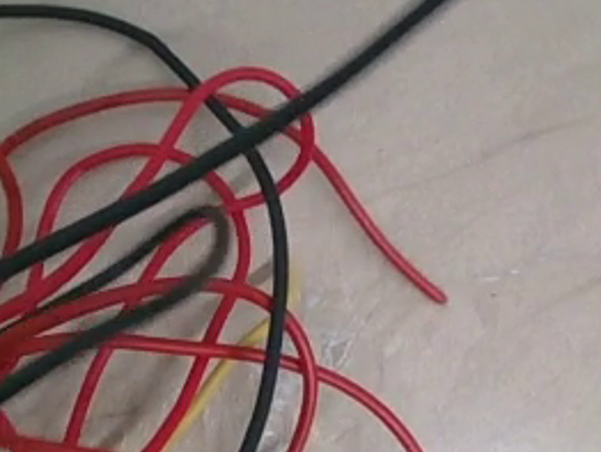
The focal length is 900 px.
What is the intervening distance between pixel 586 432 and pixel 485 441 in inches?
1.21

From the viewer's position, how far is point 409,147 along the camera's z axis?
236 millimetres

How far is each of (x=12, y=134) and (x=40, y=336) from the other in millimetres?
47

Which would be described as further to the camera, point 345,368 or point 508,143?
point 508,143

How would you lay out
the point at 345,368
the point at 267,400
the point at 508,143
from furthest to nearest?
the point at 508,143, the point at 345,368, the point at 267,400

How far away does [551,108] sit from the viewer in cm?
25.0

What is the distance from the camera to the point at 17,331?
199 mm

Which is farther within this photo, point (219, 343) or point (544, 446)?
point (544, 446)

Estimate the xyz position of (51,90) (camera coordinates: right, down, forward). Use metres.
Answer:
(-0.058, -0.032, 0.211)

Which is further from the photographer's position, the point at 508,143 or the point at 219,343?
the point at 508,143

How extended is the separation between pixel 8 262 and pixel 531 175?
0.14 metres

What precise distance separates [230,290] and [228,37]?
0.210 ft

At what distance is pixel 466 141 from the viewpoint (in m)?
0.24

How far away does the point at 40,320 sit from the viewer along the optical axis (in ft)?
0.66

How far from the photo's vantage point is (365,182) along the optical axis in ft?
0.76

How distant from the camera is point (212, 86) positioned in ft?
0.72

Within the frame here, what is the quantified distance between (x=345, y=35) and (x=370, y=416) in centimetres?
9.8

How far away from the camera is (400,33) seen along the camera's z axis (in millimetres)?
239

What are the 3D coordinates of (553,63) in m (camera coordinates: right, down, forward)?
(0.072, -0.046, 0.253)

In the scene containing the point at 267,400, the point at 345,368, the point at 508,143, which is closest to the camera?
the point at 267,400

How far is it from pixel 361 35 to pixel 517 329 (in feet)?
0.29

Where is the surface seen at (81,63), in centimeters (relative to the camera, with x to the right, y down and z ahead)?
(-5.2, -3.9, 21.4)

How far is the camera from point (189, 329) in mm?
213
